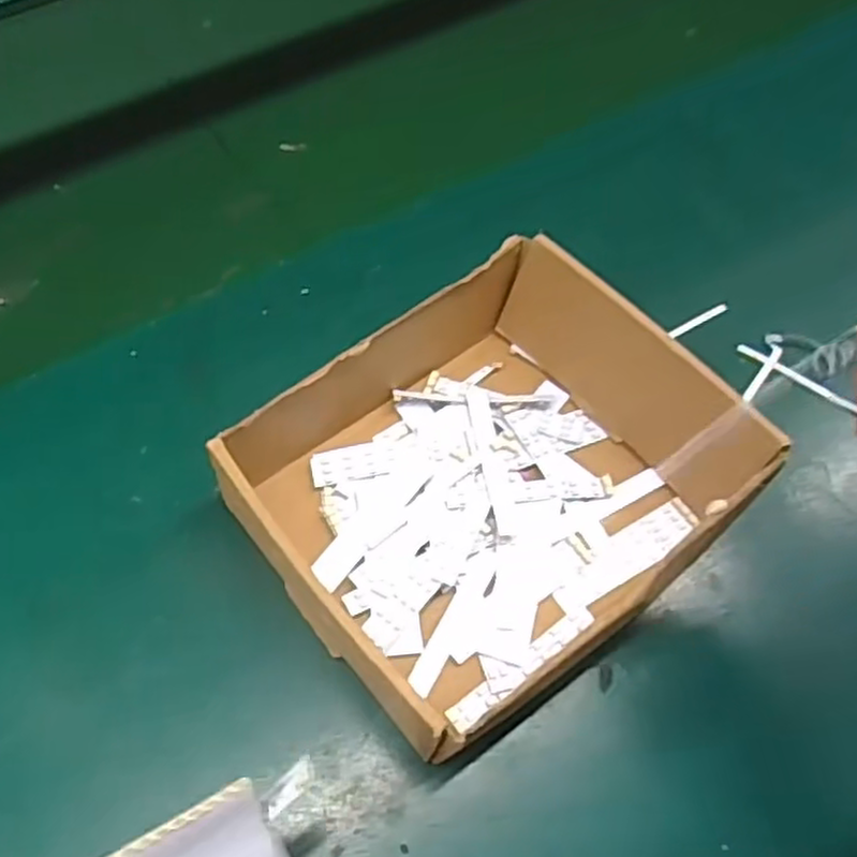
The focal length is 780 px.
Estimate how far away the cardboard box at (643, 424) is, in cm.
38.5
